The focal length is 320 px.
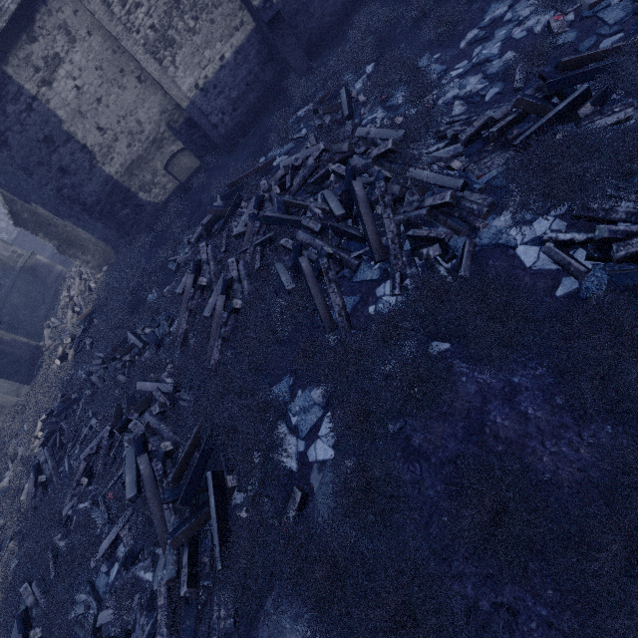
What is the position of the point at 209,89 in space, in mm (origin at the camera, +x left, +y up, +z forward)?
(4248, 8942, 12414)

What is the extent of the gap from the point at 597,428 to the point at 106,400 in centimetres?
1095

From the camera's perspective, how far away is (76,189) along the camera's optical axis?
13289 millimetres

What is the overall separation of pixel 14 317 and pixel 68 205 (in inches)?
328

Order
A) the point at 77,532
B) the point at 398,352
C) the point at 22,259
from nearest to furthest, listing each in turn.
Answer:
the point at 398,352
the point at 77,532
the point at 22,259

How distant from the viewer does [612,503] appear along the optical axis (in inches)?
111

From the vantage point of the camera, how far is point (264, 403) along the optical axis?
588cm

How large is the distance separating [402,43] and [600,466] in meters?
11.5

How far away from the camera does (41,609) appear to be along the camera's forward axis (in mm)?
6527

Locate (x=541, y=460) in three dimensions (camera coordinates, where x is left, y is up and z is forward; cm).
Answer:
(-235, -149, 337)

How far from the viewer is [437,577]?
10.8ft

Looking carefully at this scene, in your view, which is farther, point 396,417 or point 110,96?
point 110,96

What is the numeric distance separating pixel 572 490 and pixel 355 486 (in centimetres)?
228

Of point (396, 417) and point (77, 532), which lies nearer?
point (396, 417)

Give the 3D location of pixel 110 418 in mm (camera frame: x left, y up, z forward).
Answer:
(5723, -2718, 8742)

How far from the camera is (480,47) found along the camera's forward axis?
278 inches

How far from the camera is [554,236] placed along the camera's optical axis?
4.17 meters

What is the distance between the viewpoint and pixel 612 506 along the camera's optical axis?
9.62ft

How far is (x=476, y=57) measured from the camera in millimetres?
6961

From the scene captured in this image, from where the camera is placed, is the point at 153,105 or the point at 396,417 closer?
the point at 396,417

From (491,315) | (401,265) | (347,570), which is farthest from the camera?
(401,265)

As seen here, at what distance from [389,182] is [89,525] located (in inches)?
376

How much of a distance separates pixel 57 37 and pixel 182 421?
13.5 meters
